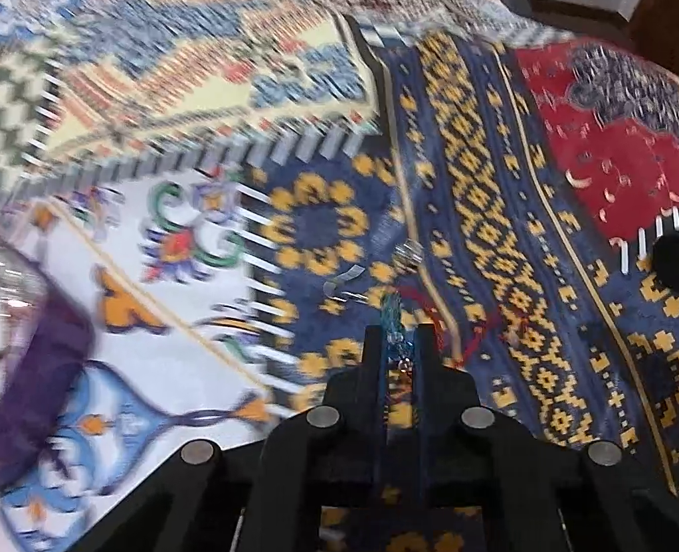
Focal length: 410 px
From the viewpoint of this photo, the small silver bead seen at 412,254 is 0.17 metres away.
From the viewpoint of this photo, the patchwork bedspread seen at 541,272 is 0.17 metres away.
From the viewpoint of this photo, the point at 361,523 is 0.11 metres away.
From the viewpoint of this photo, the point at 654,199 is 0.14 metres away.
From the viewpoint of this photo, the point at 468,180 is 0.18 metres away.
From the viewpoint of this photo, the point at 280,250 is 0.16 metres away.
